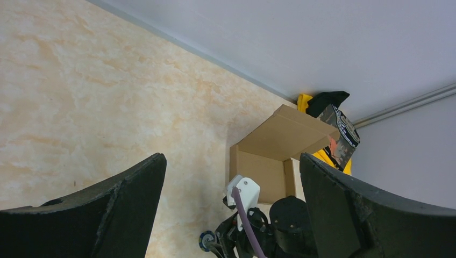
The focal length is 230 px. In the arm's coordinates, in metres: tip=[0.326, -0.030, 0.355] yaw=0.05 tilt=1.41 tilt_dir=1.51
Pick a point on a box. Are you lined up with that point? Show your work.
Box: at (292, 134)
Going straight down, the gripper lands at: (121, 218)
Gap right in the picture ~ 0.321 m
Gap up in the picture ~ 0.205 m
Picture right, in the arm's axes = (cos(yaw), sin(yaw)) = (cos(0.05), sin(0.05)) = (0.999, 0.050)
Picture up, in the arm's axes = (-sin(yaw), cos(yaw)) = (-0.050, 0.999)
Move = gap right * picture right + gap up * picture up = 0.321 * (0.999, 0.050) + 0.205 * (-0.050, 0.999) = (0.310, 0.221) m
Target = tip + move = (0.326, -0.030) + (0.310, 0.221) = (0.636, 0.191) m
Length of the move = sqrt(0.310**2 + 0.221**2) = 0.381 m
Lined up (within 0.02 m)? 0.381 >= 0.02, so no
